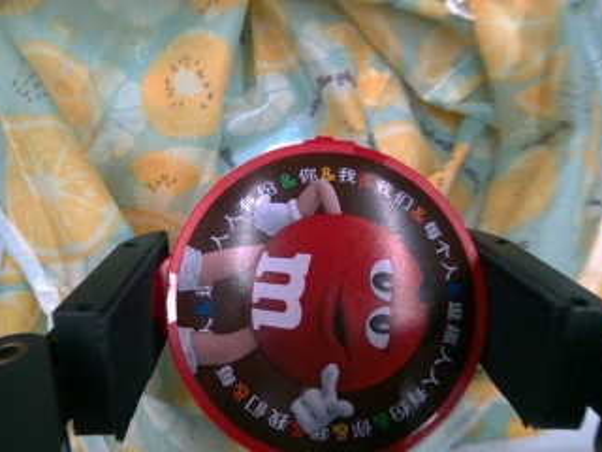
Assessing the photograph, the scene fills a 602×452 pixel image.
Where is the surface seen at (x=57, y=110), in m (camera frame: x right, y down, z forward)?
(-0.087, -0.042, 0.141)

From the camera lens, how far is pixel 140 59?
0.178m

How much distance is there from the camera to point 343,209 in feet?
0.278

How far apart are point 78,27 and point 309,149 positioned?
0.143 meters

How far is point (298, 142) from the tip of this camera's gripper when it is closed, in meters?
0.094

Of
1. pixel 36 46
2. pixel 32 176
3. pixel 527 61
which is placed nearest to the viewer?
pixel 32 176

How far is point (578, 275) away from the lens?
18.7 cm

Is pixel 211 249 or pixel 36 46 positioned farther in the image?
pixel 36 46

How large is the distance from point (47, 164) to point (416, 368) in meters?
0.132

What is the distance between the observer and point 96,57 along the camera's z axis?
16.9 centimetres

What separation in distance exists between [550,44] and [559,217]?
0.249 ft

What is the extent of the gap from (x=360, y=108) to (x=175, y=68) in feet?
0.269

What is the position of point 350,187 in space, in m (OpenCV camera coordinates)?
(0.010, -0.008, 0.084)

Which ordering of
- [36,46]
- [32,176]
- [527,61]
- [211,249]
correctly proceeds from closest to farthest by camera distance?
[211,249], [32,176], [36,46], [527,61]

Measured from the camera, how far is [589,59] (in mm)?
169

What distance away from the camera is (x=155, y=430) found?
12.0 cm

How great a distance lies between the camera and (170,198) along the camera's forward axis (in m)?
0.174

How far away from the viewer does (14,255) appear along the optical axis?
0.136 meters

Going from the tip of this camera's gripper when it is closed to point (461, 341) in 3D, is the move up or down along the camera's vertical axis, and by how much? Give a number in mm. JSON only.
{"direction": "down", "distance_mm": 17}

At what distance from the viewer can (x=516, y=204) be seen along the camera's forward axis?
170mm

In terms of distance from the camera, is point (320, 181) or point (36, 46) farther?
point (36, 46)

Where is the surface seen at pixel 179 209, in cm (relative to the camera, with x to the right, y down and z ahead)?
(-5.3, -0.7, 17.6)

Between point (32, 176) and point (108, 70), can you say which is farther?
point (108, 70)

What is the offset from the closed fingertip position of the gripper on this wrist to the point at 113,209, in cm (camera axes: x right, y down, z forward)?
(-6.9, -1.2, 3.0)

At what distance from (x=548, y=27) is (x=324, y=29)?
0.303 ft

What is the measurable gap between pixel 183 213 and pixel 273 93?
0.071 m

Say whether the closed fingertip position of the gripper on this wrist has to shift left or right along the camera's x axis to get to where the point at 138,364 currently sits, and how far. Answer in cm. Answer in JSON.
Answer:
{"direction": "left", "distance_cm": 3.3}
